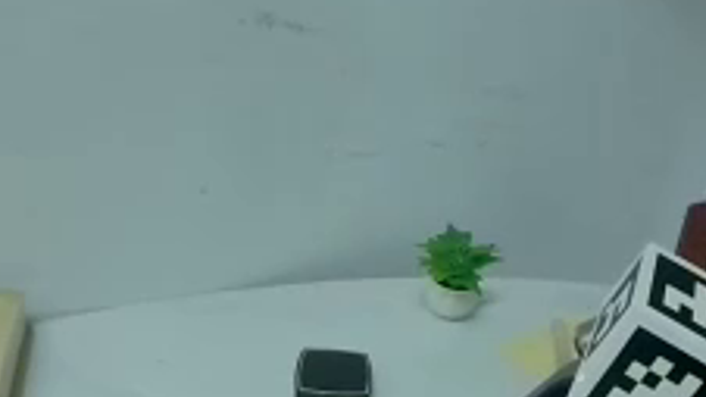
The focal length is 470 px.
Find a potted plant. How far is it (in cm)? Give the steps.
Location: (448, 257)
Edges: (434, 310), (467, 233)
Size in pixels = sqrt((467 - 434)**2 + (310 - 233)**2) = 84 px
Actual size ~ 10.2 cm
Depth = focal length * actual size / size in pixels = 470 * 10.2 / 84 = 57.1 cm
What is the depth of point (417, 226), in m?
0.723
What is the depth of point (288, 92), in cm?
53.1
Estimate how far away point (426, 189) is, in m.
0.716
